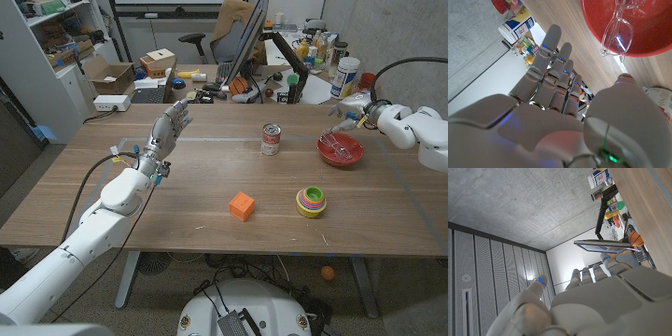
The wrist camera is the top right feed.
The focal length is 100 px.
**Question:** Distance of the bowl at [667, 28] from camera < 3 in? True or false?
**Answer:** False

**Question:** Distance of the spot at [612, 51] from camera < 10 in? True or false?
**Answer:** True

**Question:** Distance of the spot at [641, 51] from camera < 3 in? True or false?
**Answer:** False

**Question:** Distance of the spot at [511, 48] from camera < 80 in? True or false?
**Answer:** True

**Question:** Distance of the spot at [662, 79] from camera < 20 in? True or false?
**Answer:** True

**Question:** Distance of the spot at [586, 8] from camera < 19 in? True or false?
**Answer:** True

